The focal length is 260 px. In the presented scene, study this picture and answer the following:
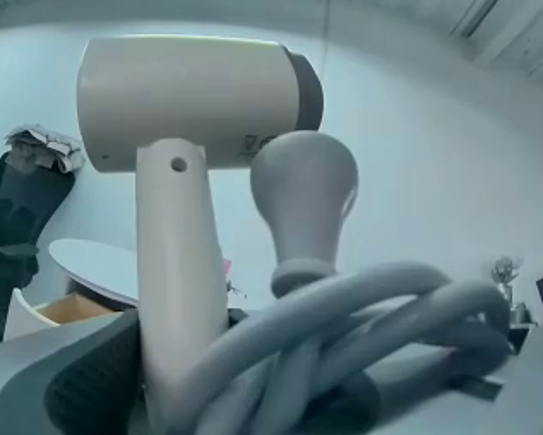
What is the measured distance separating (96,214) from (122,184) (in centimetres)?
22.0

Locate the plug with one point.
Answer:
[302,189]

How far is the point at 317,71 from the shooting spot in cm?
129.0

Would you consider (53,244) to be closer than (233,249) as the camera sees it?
Yes

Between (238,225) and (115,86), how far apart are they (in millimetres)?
1112

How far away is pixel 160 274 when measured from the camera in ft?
0.28

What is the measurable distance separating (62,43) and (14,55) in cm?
59.4

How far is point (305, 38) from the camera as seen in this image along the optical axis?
51.47 inches

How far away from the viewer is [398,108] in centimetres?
130.6

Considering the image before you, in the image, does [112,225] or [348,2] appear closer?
[112,225]

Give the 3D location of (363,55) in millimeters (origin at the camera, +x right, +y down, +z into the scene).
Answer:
(562, -859, 1321)

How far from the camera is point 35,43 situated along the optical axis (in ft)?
3.90

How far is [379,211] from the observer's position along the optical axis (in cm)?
125.1

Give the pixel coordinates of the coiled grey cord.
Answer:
[350,343]

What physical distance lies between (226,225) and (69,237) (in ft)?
2.84

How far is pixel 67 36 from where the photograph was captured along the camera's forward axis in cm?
121.3

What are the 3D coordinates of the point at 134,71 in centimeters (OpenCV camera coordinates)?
(-5.2, -6.0, 8.3)

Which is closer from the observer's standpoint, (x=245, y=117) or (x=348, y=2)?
(x=245, y=117)

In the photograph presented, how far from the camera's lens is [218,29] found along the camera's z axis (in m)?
1.28
